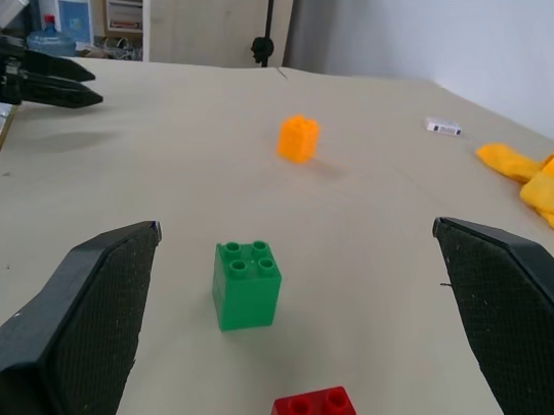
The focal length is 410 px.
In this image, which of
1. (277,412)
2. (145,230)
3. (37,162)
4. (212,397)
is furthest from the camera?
(37,162)

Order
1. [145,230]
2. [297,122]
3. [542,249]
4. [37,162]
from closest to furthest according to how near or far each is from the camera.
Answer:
[542,249] < [145,230] < [37,162] < [297,122]

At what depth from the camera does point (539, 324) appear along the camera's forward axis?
6.6cm

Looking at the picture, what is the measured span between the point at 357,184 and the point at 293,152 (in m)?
0.077

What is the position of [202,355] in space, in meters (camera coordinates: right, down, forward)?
(-0.040, 0.080, 0.219)

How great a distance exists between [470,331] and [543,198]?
1.391 ft

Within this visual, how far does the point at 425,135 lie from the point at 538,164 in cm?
15.2

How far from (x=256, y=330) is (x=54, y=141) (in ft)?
0.941

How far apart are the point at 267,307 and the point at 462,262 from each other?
0.159 m

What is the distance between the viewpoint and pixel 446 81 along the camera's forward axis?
0.898 meters

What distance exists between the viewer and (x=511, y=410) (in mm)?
73

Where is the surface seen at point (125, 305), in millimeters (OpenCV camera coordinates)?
(-30, 19, 81)

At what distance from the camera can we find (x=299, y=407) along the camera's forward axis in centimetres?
16.2

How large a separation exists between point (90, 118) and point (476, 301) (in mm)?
456

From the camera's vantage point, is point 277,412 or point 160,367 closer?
point 277,412

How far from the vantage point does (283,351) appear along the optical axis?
229 millimetres

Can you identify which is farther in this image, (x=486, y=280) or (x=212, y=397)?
(x=212, y=397)

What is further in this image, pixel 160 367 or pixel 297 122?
pixel 297 122

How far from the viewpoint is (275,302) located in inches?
9.28

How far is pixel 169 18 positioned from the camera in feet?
3.801

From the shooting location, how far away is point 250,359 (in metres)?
0.221

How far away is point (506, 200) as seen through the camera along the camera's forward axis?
0.446 metres

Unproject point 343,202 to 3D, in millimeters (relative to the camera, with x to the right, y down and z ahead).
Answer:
(63, -5, 381)
